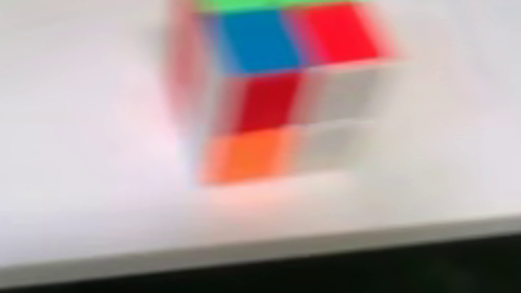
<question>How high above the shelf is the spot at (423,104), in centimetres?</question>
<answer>Its height is 0.0cm.</answer>
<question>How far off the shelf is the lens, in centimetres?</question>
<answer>The camera is at 17.8cm.</answer>
